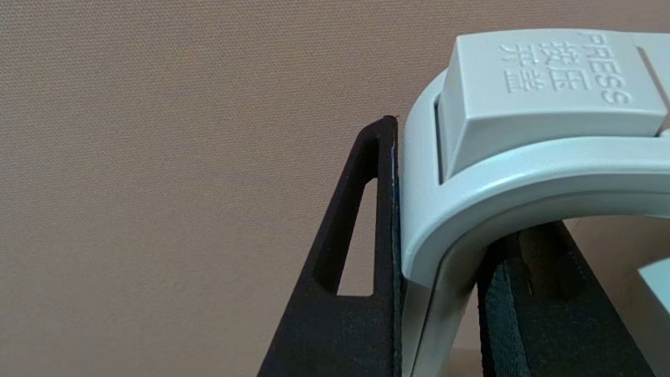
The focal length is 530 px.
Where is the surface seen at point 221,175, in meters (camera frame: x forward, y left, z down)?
(0.284, 0.059, -0.007)

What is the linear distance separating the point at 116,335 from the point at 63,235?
0.070 meters

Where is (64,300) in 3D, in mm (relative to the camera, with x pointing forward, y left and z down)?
(307, 147, 61)

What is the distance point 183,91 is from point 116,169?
5.4 centimetres

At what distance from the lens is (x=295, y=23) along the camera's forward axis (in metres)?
0.253

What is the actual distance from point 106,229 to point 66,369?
10.0 centimetres

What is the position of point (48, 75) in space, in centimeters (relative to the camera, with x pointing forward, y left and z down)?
(25.1, 13.0, -5.2)

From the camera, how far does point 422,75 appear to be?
27.1cm

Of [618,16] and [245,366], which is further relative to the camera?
[245,366]

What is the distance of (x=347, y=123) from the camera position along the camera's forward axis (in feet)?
0.911

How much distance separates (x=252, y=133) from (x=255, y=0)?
2.60 inches

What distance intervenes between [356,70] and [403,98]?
2.9 cm

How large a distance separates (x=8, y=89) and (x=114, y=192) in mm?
66

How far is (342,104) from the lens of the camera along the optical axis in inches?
10.75

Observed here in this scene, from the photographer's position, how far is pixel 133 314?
1.039 ft

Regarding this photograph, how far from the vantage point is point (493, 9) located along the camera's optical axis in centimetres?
26.0

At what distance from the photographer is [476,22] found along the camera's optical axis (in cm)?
26.2

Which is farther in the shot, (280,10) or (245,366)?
(245,366)

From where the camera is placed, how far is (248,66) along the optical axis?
260 mm

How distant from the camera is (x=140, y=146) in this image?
272 mm

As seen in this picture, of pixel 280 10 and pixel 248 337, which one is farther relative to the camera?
pixel 248 337
